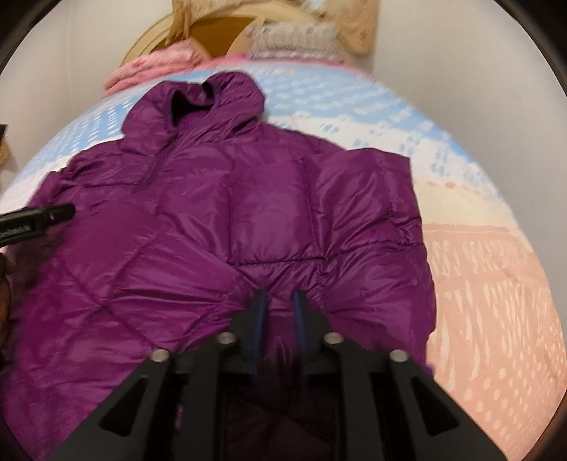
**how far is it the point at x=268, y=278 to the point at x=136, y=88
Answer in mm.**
~1144 millimetres

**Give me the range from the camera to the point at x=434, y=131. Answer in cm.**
~34.8 centimetres

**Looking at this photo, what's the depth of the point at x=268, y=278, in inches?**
~5.1 inches

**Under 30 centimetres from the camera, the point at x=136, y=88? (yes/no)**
no

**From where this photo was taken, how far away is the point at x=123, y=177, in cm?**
~19.2 centimetres

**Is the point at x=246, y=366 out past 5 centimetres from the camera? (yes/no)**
yes

